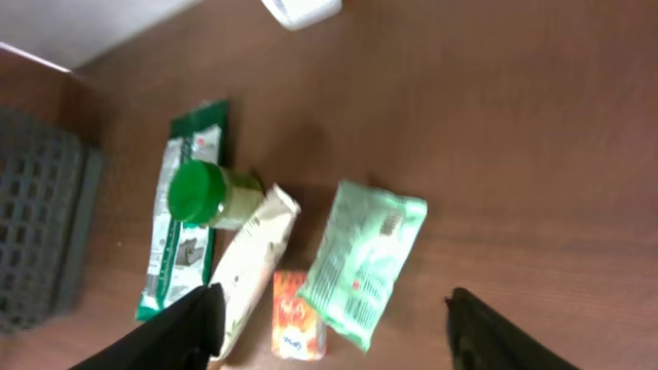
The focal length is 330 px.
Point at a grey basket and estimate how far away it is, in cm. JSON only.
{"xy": [48, 164], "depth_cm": 57.6}
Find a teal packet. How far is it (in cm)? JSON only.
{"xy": [375, 217], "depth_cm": 28.7}
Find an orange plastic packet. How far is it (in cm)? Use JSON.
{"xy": [298, 327], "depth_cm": 30.4}
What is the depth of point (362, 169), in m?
0.335
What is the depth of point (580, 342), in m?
0.216
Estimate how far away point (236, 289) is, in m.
0.341
